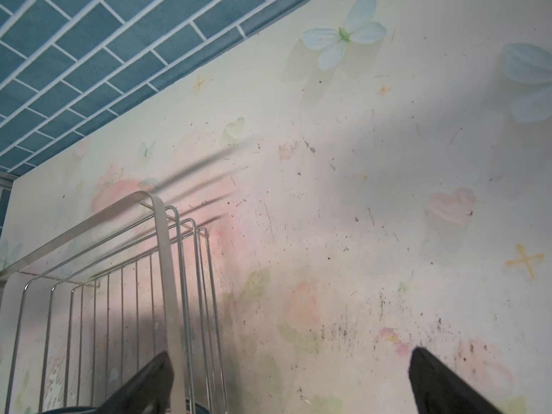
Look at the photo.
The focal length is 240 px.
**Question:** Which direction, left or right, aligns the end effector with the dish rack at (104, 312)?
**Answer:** left

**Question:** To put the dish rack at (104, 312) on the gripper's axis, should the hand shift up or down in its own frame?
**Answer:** down

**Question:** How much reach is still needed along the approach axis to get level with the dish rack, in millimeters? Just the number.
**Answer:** 233

